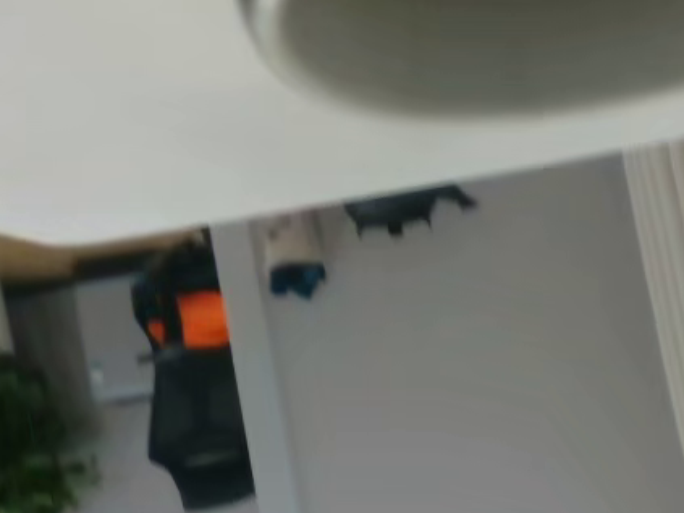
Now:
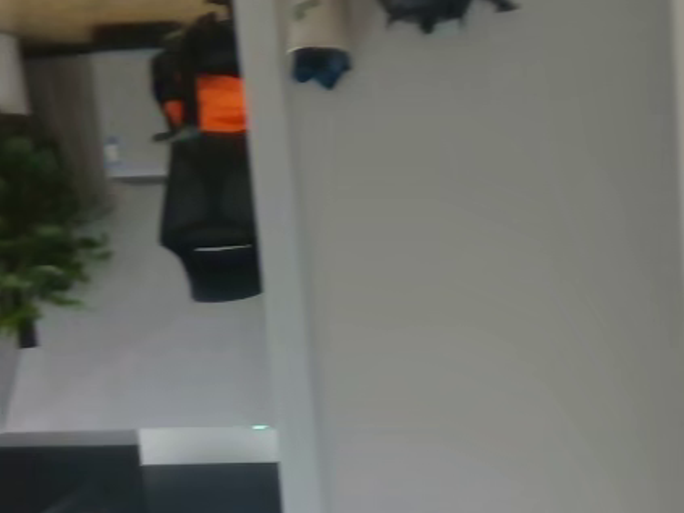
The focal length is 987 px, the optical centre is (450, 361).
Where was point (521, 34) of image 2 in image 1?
[485, 227]
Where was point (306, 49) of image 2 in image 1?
[282, 264]
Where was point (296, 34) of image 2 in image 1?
[271, 252]
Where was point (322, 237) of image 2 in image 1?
[313, 439]
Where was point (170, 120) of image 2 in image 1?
[153, 341]
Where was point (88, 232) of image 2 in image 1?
[76, 457]
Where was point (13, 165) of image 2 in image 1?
[0, 401]
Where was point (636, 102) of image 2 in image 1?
[603, 277]
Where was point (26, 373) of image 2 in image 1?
out of view
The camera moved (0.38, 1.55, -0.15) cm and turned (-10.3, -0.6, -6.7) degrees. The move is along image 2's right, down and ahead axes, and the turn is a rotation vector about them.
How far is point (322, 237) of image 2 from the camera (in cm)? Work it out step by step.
Match in image 1: (313, 439)
Lens distortion: small
With the camera's turn undone = (313, 439) rotated by (10.3, 0.6, 6.7) degrees = (325, 245)
Parallax in y = 245 - 237 = 8 px, too small to triangulate
Depth ≈ 164.3 cm
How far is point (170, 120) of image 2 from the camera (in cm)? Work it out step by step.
Match in image 1: (153, 341)
Lens distortion: small
With the camera's turn undone = (153, 341) rotated by (10.3, 0.6, 6.7) degrees = (172, 127)
Parallax in y = 127 - 120 = 7 px, too small to triangulate
Depth ≈ 343.1 cm
